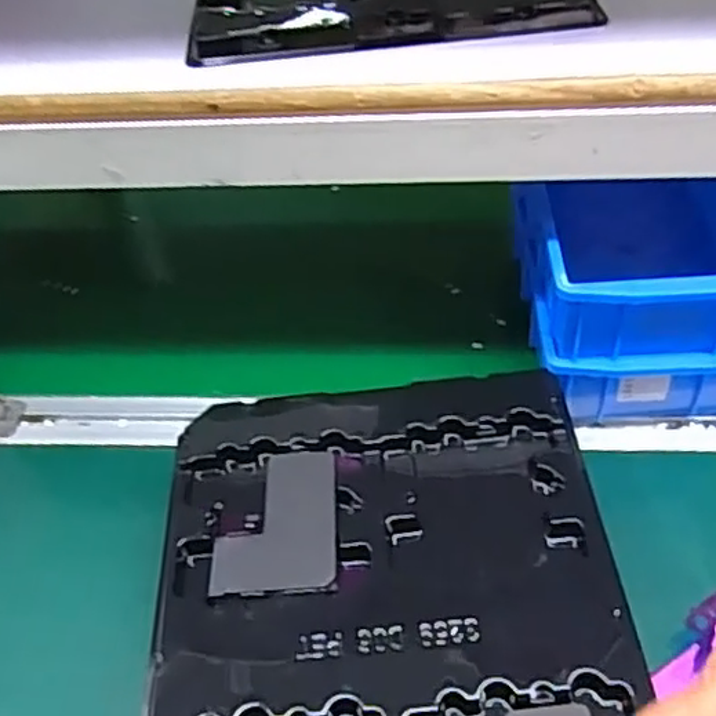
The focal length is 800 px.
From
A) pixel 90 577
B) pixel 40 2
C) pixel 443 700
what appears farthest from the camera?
pixel 40 2

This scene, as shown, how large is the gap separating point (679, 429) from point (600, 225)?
14.9 centimetres

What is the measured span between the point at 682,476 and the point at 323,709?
25.4cm

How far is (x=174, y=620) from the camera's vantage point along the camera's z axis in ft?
1.23

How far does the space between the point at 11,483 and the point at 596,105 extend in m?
0.43

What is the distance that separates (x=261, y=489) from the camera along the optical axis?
423 mm

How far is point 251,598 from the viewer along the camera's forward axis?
381 millimetres

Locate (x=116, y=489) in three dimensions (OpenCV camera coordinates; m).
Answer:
(-0.158, 0.085, 0.531)

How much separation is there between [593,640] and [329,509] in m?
0.14

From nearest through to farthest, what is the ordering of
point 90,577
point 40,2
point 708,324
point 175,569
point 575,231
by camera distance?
point 175,569 < point 708,324 < point 90,577 < point 575,231 < point 40,2

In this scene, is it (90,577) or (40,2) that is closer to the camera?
(90,577)

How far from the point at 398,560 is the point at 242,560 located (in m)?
0.08

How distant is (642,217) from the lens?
1.793 ft

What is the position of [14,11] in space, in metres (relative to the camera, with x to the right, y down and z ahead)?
(-0.261, -0.263, 0.598)

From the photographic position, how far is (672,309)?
1.389 ft

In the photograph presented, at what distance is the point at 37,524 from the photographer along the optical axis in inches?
20.35

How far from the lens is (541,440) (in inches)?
17.05

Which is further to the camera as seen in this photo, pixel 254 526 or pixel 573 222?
pixel 573 222

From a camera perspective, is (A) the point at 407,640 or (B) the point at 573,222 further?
(B) the point at 573,222

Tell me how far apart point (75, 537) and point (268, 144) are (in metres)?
0.28

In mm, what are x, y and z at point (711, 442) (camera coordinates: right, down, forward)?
(223, 53, 499)

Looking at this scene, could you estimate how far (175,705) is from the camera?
0.35 metres

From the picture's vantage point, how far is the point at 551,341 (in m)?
0.47
